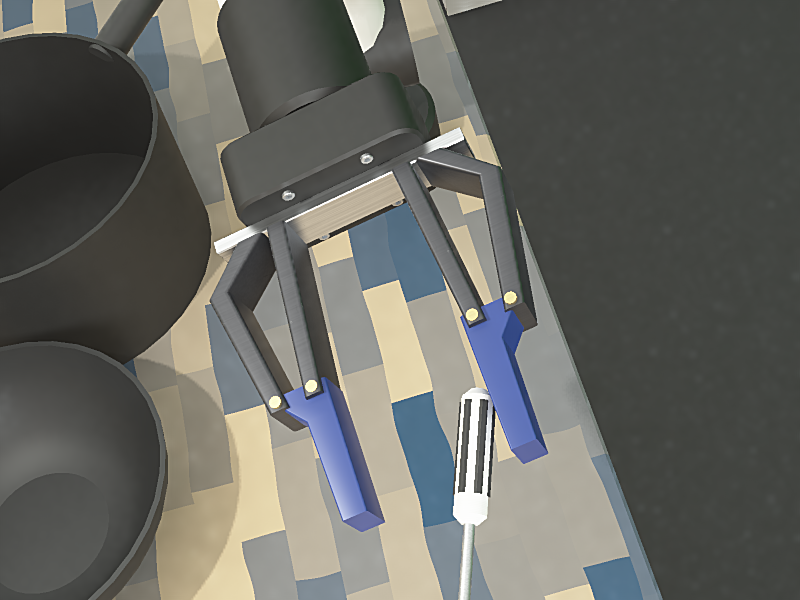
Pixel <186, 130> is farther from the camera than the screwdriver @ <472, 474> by 443 mm.
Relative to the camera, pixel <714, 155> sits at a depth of 1576 mm.
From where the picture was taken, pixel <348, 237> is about 779 mm away.
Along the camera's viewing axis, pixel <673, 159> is 1584 mm out.
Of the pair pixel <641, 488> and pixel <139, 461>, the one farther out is pixel <641, 488>.
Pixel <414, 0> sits 893 mm from the camera.
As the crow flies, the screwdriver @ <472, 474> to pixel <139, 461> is 327 mm.
